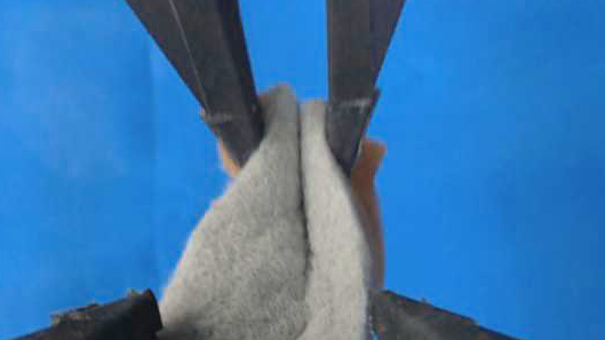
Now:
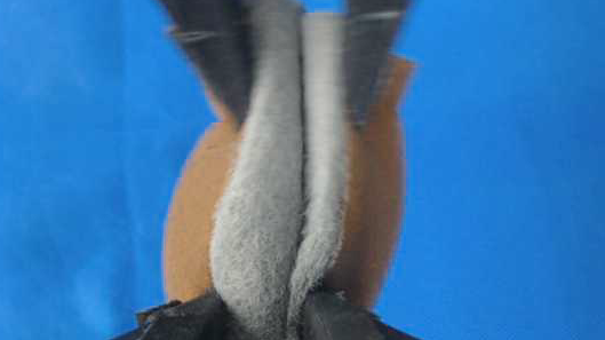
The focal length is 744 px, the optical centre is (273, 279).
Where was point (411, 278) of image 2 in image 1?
hidden
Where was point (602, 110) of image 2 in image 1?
[573, 178]
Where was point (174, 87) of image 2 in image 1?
[197, 165]
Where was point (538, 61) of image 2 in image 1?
[515, 137]
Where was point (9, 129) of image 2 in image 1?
[54, 203]
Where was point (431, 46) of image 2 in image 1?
[421, 126]
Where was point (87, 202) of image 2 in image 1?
[120, 264]
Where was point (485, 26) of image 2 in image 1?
[468, 109]
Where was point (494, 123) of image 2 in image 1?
[478, 190]
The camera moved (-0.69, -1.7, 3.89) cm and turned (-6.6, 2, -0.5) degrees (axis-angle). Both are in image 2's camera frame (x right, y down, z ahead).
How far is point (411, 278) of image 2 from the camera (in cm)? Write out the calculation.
Match in image 1: hidden, so can't triangulate
Depth by eye ≈ 30.3 cm
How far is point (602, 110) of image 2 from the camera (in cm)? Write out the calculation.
Match in image 1: (573, 178)
Lens distortion: small
With the camera's turn undone = (573, 178) rotated by (6.6, -2, 0.5) degrees = (551, 93)
Disparity in x = 551 - 602 = -51 px
Pixels from centre = 551 - 273 = 278 px
Depth = (focal length · move right - pixels from centre · move ahead) / disparity = (744 · (-0.69) - 278 · 3.89) / (-51) = (-513.36 - 1081.42) / (-51) = -1594.78 / (-51) = 31.3 cm
